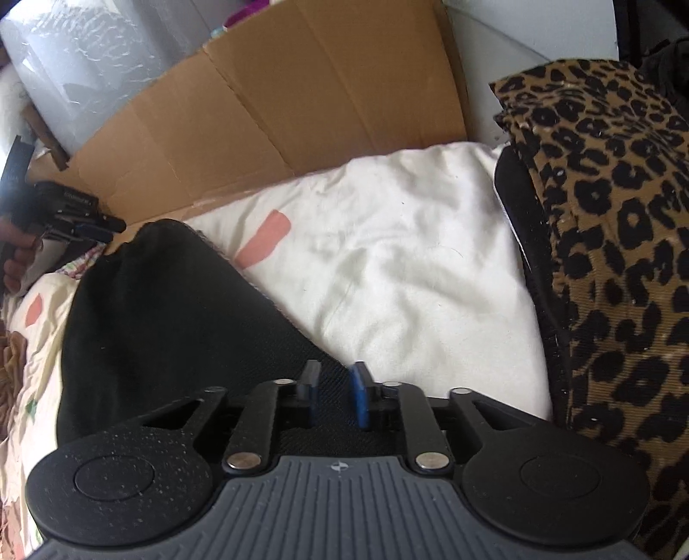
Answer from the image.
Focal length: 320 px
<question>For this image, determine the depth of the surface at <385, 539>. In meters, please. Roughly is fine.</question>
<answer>Looks like 0.04 meters.</answer>
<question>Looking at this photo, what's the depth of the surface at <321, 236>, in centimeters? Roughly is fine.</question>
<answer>Roughly 27 centimeters from the viewpoint.</answer>
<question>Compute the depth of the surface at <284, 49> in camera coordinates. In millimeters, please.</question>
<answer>It's roughly 240 millimeters from the lens.</answer>
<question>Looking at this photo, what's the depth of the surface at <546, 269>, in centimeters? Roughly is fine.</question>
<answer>15 centimeters from the camera.</answer>
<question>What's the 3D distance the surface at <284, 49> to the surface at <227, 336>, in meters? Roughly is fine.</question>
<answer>My estimate is 0.27 meters.</answer>
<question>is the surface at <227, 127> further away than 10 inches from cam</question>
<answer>yes</answer>
